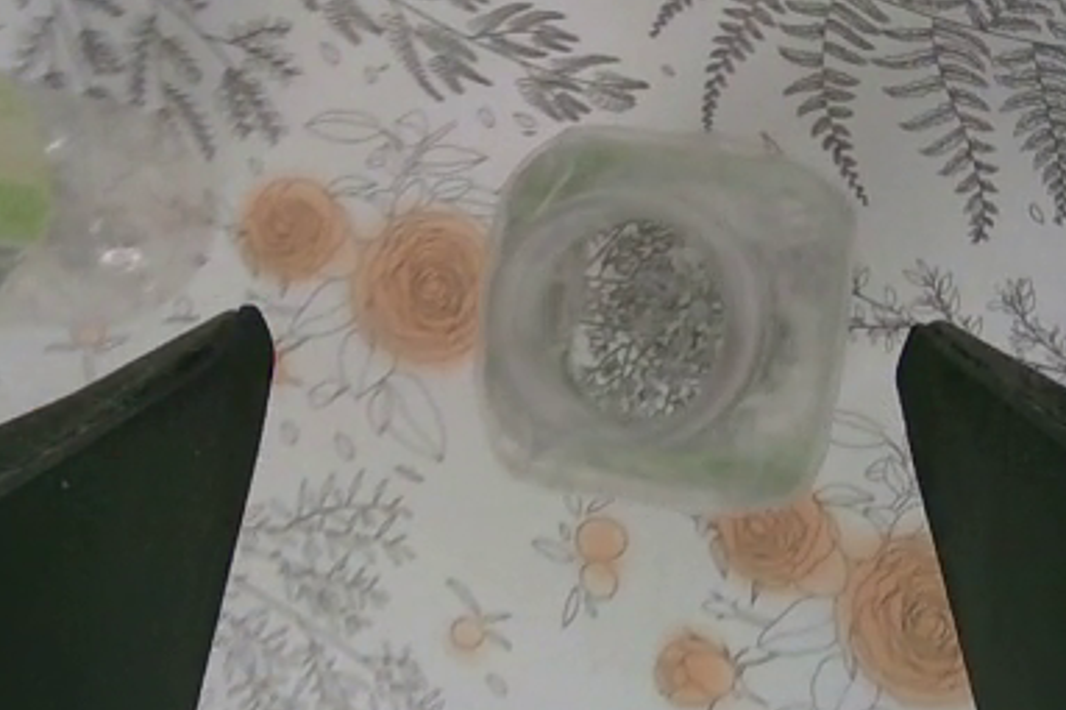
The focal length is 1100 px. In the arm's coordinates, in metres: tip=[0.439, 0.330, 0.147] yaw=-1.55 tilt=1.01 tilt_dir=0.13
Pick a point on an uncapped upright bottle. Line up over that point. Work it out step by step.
Uncapped upright bottle: at (666, 313)
Going straight down, the gripper lands at: (675, 346)
Offset right in the picture ≈ -0.003 m
Offset up in the picture ≈ 0.008 m
Picture right, in the arm's axes = (cos(yaw), sin(yaw)) = (cos(-1.55), sin(-1.55)) = (0.021, -1.000)
Picture up, in the arm's axes = (-sin(yaw), cos(yaw)) = (1.000, 0.021)
Move = offset right × picture right + offset up × picture up = -0.003 × (0.021, -1.000) + 0.008 × (1.000, 0.021) = (0.008, 0.003) m
Target = tip + move = (0.439, 0.330) + (0.008, 0.003) = (0.447, 0.333) m
Length of the move = √(0.008² + 0.003²) = 0.009 m
Lined up before the move (within 0.02 m)? 0.009 < 0.02, so yes
